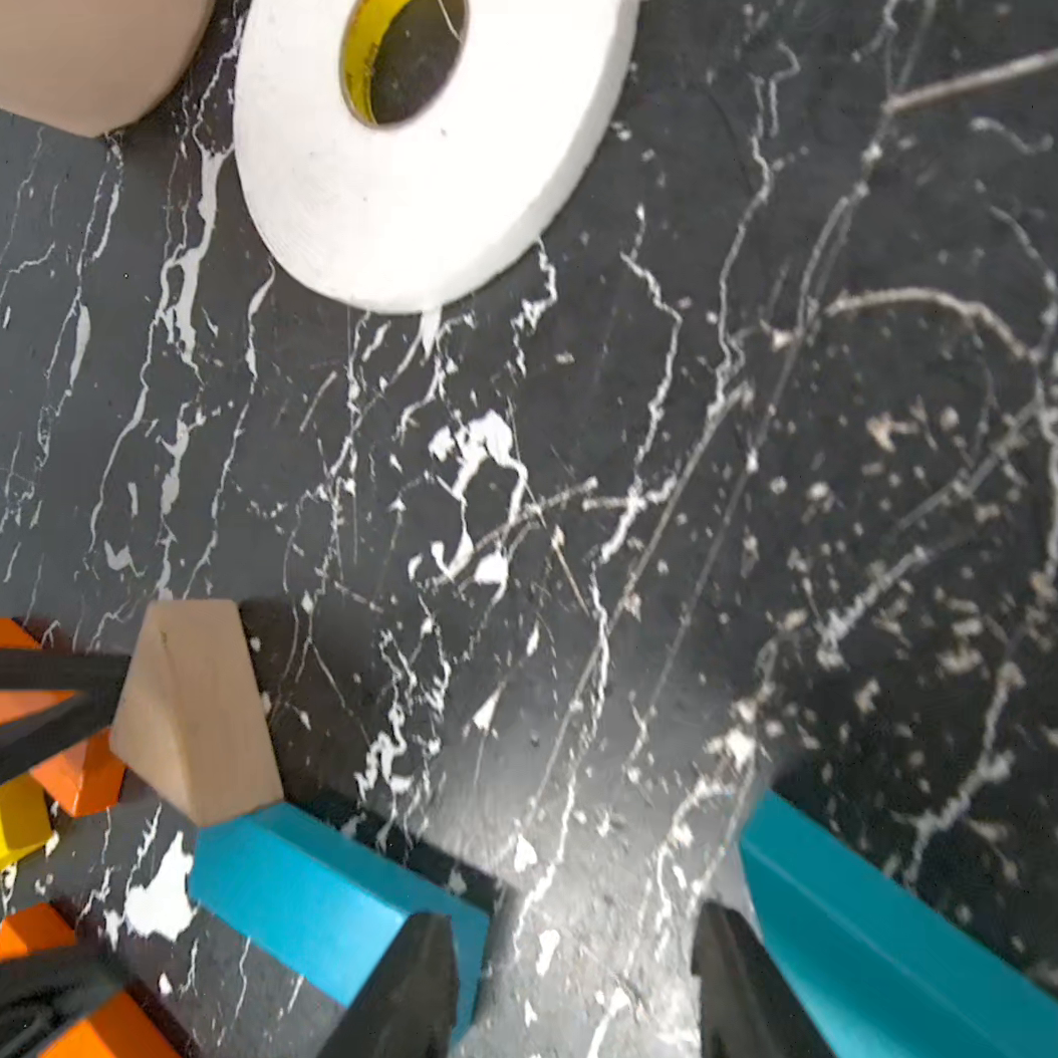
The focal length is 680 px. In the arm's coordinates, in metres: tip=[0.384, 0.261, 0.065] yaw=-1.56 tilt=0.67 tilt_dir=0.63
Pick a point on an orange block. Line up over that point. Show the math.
Orange block: pixel (78, 775)
Going straight down, the gripper lands at: (688, 829)
Error right in the image ≈ -0.198 m
Error up in the image ≈ -0.007 m (measured in the arm's xy plane; from this camera angle, the point appears above the landing spot)
Image right, in the arm's axes = (cos(yaw), sin(yaw)) = (cos(-1.56), sin(-1.56)) = (0.011, -1.000)
Image up, in the arm's axes = (-sin(yaw), cos(yaw)) = (1.000, 0.011)
Move = error right * image right + error up * image up = -0.198 * (0.011, -1.000) + (-0.007) * (1.000, 0.011) = (-0.009, 0.198) m
New position = tip + move = (0.384, 0.261) + (-0.009, 0.198) = (0.375, 0.459) m
Distance to move = sqrt((-0.009)^2 + 0.198^2) = 0.198 m
Lined up already (within 0.02 m)? 0.198 >= 0.02, so no
